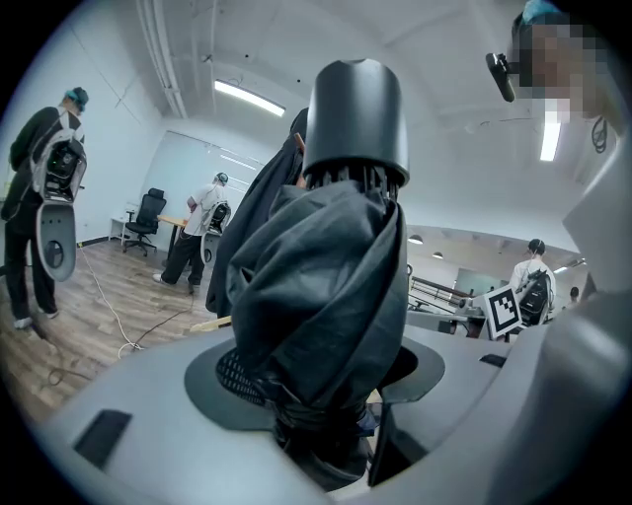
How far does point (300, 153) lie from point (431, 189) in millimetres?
3848

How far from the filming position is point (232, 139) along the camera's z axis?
102.26 inches

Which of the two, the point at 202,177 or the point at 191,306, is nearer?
the point at 191,306

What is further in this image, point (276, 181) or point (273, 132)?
point (273, 132)

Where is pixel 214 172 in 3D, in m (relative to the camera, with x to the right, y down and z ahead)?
(-2.177, -1.696, 2.600)

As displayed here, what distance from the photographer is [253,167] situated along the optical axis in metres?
3.072

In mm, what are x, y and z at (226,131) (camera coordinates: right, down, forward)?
(-1967, -2621, 2436)

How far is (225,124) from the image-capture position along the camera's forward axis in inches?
92.04

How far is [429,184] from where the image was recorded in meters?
2.908

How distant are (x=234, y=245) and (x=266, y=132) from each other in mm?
3805

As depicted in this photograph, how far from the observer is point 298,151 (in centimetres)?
47.4

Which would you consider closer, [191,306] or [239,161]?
[191,306]

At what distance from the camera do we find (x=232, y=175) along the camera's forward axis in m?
2.873

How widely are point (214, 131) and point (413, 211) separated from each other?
4.992 m

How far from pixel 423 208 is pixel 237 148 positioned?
180.24 inches

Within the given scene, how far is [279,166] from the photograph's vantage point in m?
0.496

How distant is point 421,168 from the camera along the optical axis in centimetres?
293.1

